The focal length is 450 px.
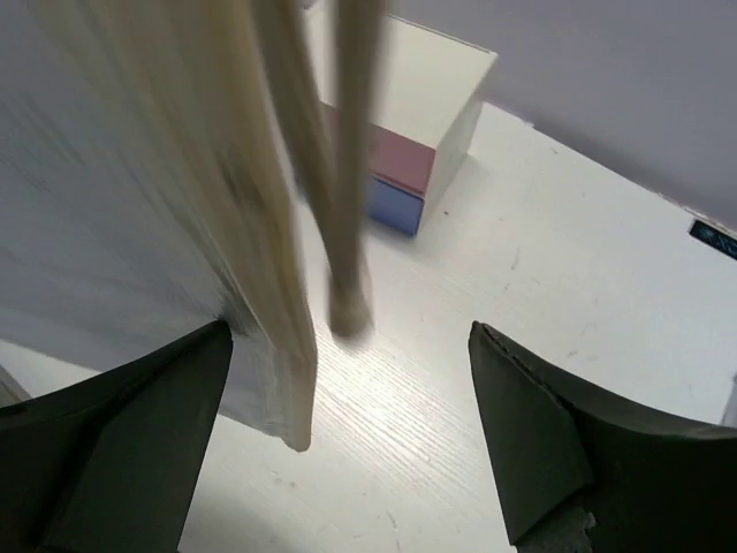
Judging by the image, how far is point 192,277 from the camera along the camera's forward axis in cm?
13.8

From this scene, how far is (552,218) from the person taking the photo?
23.78 inches

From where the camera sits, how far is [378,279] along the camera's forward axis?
1.811 ft

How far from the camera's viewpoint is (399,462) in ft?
1.500

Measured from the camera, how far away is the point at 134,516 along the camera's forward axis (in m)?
0.089

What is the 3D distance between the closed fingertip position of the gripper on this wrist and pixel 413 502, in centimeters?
35.6

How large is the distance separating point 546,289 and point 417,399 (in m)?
0.214

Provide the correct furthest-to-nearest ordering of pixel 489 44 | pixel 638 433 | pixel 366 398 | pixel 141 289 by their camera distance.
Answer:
pixel 489 44, pixel 366 398, pixel 141 289, pixel 638 433

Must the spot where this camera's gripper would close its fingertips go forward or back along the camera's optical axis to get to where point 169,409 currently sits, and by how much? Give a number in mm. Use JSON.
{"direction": "back", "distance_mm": 45}

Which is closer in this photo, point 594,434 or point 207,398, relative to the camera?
point 594,434

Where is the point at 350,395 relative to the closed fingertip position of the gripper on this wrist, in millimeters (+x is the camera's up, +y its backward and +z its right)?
(-105, -337, -13)

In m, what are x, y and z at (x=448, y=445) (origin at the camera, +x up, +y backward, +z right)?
(-0.168, -0.466, 0.082)

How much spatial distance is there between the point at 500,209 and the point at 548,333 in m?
0.182

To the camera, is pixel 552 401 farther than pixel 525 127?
No

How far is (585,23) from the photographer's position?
1.823 ft

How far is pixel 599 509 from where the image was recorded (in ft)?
0.225

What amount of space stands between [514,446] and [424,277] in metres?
0.451

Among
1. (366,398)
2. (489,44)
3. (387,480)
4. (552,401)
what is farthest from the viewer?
(489,44)

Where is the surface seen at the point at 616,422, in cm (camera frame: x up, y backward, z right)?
(-2.2, -7.1, 3.9)

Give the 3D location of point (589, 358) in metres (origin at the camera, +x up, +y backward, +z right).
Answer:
(-0.086, -0.513, 0.252)

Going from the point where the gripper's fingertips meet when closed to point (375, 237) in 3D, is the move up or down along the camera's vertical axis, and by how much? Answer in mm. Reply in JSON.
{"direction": "up", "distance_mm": 75}

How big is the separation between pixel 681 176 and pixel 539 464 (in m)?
0.691

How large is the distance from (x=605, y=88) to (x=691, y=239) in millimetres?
233

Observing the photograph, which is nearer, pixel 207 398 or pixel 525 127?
pixel 207 398

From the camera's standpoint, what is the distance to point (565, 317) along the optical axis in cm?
53.7

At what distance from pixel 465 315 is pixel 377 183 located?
18.7 cm

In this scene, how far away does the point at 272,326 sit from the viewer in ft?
0.471
